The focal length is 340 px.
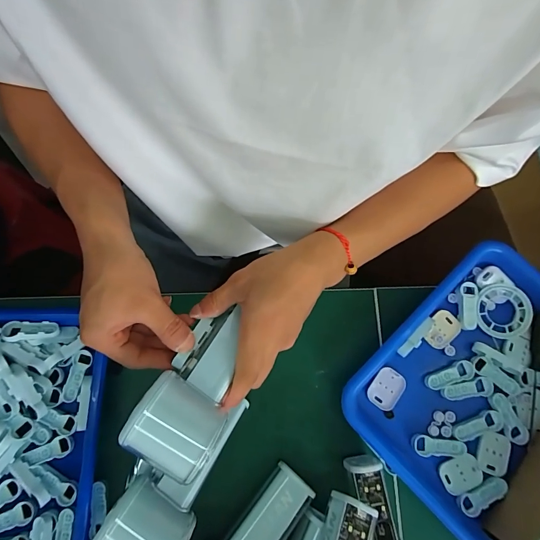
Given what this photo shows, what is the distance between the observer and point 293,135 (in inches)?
8.70

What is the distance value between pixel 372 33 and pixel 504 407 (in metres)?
0.368

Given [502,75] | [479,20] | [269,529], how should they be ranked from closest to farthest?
[479,20] < [502,75] < [269,529]

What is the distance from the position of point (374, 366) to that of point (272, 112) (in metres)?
0.256

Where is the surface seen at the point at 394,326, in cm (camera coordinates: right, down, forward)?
(13.0, 6.0, 37.4)

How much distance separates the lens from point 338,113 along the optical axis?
203mm

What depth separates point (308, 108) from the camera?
0.203 m

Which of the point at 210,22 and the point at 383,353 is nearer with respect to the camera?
the point at 210,22

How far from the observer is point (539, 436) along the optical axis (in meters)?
0.357

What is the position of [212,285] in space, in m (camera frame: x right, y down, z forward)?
(-0.074, 0.020, 0.429)

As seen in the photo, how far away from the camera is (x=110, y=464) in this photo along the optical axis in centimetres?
33.5

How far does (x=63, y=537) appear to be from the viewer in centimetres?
29.7

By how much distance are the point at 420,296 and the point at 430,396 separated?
0.339 ft

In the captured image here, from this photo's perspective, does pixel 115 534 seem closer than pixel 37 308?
Yes

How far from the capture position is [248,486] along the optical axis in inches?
12.94

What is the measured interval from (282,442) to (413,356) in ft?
0.537

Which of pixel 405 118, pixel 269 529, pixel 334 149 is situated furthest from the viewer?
pixel 269 529

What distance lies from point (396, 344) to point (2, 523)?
40.4 cm

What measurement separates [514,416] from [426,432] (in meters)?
0.089

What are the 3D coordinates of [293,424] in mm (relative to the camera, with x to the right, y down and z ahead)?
(22, 154, 345)

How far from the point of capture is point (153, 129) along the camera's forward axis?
24.4cm

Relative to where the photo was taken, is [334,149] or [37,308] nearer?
[334,149]

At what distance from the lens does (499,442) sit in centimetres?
35.6
